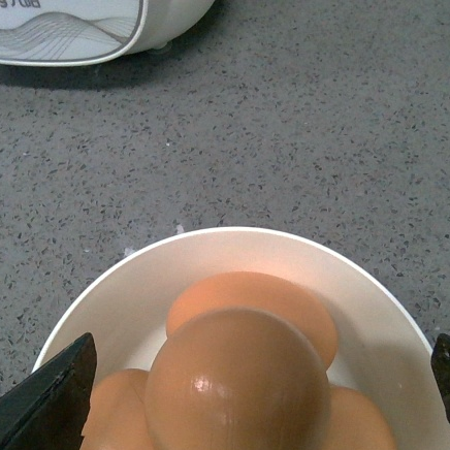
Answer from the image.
camera depth of the egg at (237,403) (cm):
7.7
sideways move to the egg at (237,403) (cm; positive means right):
-0.5
